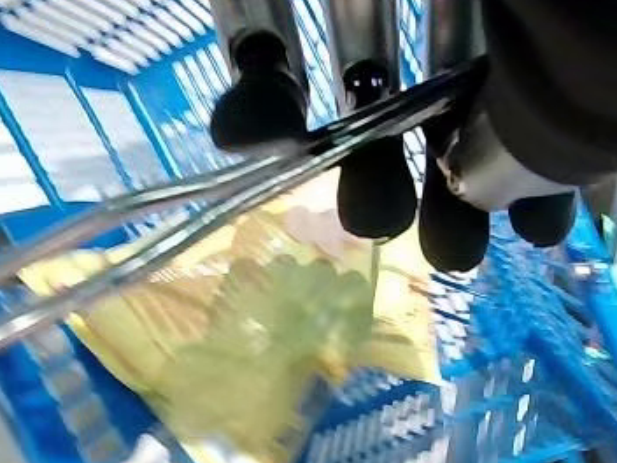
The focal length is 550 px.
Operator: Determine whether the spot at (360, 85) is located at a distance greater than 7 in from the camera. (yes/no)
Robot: No
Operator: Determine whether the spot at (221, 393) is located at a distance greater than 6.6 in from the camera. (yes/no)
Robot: Yes
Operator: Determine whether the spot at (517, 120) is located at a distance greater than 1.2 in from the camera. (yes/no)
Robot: Yes
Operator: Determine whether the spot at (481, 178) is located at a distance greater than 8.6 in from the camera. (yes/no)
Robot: No
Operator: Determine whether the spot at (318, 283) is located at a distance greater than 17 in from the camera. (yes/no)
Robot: No
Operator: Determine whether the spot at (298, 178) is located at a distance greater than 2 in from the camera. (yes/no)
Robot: Yes
